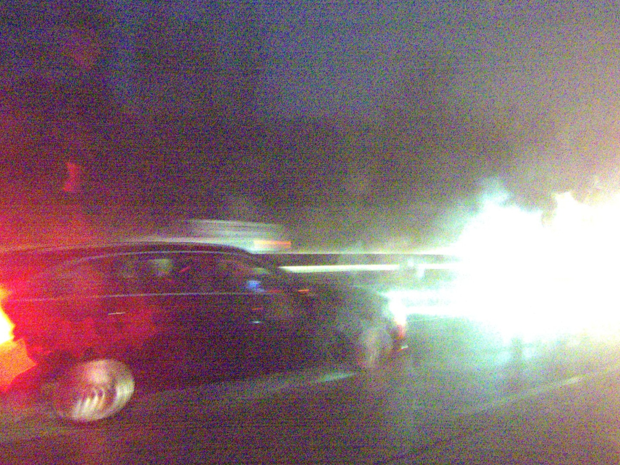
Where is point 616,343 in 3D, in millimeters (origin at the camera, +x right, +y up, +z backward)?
(4730, -1650, -6398)

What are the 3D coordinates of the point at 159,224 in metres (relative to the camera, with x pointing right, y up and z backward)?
(-9.32, 0.45, -26.54)

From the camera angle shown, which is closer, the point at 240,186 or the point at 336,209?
the point at 240,186

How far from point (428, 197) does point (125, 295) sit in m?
37.6

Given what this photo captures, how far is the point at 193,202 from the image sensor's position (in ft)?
93.6

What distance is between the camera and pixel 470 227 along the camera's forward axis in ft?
126

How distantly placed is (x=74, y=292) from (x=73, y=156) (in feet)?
83.7

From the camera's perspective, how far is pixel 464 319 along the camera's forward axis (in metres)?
8.17

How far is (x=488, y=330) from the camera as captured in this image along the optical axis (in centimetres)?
715

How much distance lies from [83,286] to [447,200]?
127ft

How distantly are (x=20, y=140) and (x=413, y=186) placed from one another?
27753 mm

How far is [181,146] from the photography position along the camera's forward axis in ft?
82.9

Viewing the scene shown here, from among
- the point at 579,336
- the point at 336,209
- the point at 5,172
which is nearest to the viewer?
the point at 579,336

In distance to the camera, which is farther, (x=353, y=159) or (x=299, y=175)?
(x=353, y=159)

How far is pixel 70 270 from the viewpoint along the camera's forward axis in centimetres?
369

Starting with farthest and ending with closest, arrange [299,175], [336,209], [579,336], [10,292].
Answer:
1. [336,209]
2. [299,175]
3. [579,336]
4. [10,292]

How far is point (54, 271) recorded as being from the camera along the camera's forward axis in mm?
3513

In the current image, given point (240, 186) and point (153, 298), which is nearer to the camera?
point (153, 298)

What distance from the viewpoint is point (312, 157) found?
98.3 feet

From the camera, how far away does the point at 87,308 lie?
3.32 m

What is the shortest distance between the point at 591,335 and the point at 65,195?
26657 mm

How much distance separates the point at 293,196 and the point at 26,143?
17475 millimetres

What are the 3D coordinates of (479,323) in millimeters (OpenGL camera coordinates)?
(3180, -1631, -7825)
